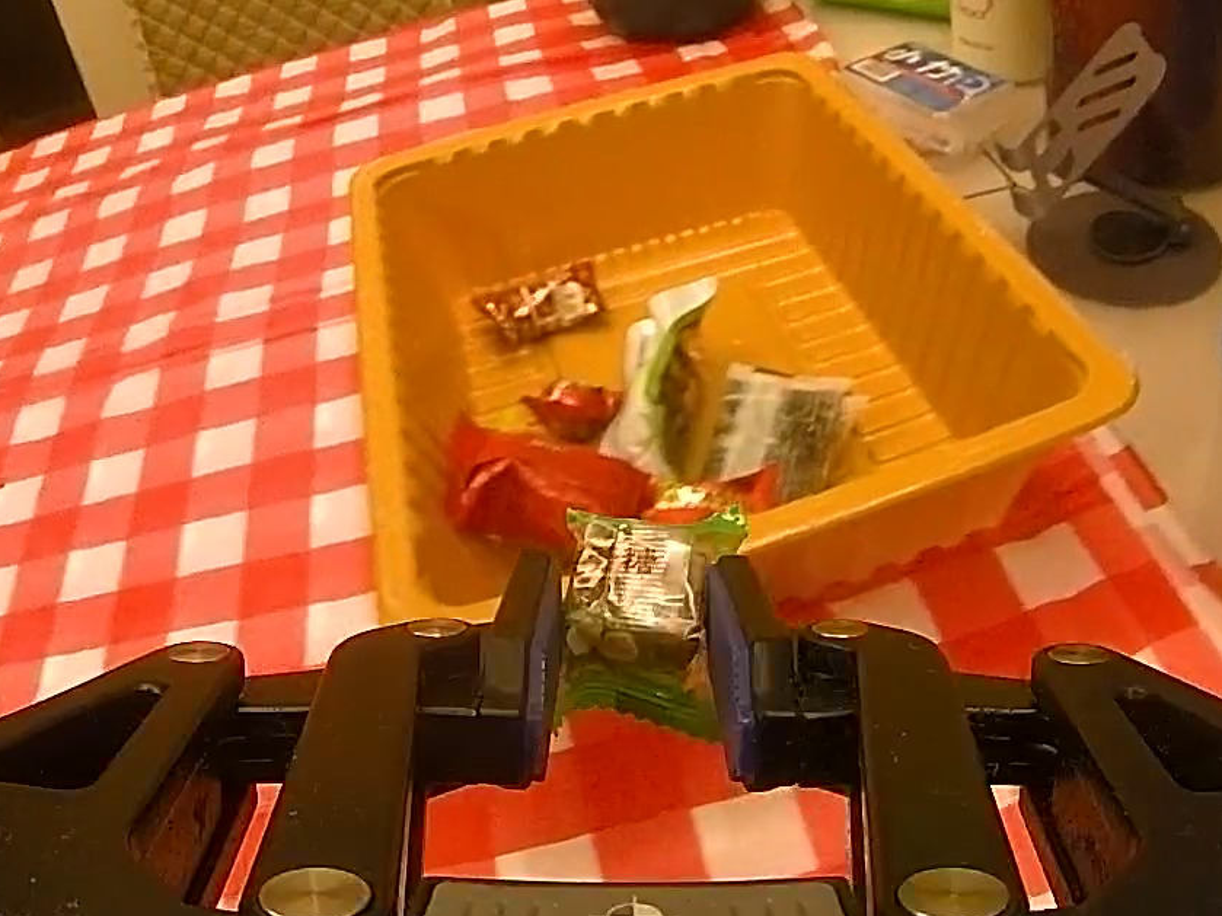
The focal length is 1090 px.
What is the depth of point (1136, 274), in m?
0.421
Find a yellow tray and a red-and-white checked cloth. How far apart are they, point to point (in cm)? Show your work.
Yellow tray: at (761, 176), depth: about 49.7 cm
Red-and-white checked cloth: at (105, 328), depth: about 52.8 cm
Difference in the image plane: about 34.4 cm
Depth difference = 52.8 - 49.7 = 3.1 cm
Straight-line distance = sqrt(difference in the image plane^2 + depth difference^2) = sqrt(34.4^2 + 3.1^2) = 34.5 cm
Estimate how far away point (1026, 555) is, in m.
0.318
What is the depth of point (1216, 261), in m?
0.417
